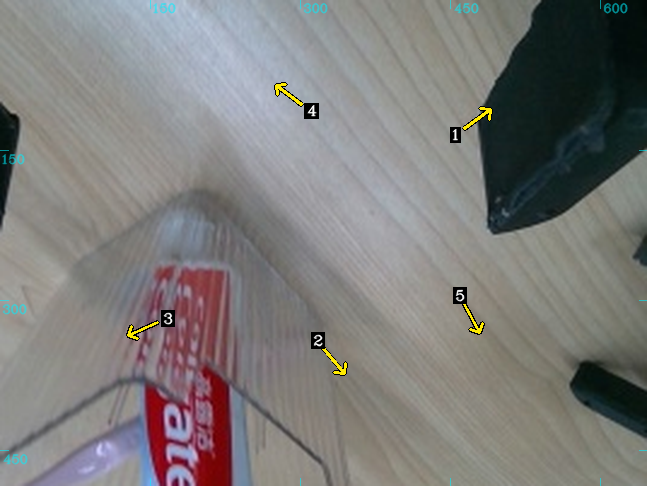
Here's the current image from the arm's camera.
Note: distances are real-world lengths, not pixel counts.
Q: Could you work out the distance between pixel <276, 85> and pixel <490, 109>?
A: 4.7 inches.
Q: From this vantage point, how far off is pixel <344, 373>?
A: 11.1 inches.
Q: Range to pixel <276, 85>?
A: 7.6 inches.
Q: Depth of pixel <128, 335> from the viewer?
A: 5.6 inches.
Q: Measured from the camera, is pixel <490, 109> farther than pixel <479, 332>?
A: Nope.
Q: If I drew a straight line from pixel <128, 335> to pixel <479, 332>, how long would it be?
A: 7.3 inches.
